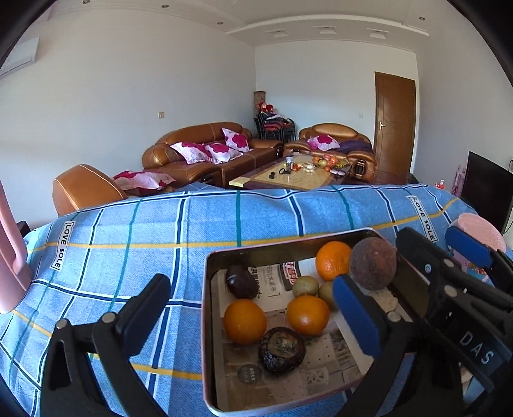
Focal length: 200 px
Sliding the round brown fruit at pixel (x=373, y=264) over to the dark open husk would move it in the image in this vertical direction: down.
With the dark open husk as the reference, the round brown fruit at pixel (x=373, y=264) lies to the right in the picture.
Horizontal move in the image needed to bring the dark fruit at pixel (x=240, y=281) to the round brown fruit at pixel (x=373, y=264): right.
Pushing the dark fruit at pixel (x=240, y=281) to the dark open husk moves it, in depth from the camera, closer
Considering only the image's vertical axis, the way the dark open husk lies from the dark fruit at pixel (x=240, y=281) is down.
